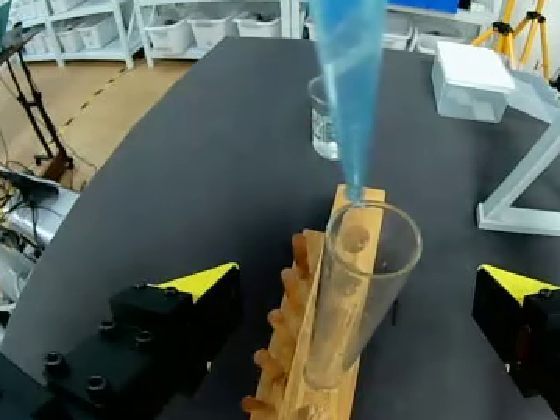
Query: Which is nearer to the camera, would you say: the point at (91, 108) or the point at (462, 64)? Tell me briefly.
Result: It looks like the point at (462, 64) is nearer.
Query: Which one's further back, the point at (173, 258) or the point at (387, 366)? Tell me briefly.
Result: My answer is the point at (173, 258).
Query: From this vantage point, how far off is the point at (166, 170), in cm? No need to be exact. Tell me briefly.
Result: It's about 40 cm away.
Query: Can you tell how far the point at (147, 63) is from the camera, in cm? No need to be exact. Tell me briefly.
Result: About 232 cm.
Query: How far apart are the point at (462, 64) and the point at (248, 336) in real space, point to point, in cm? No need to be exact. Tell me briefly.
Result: Estimated: 44 cm.
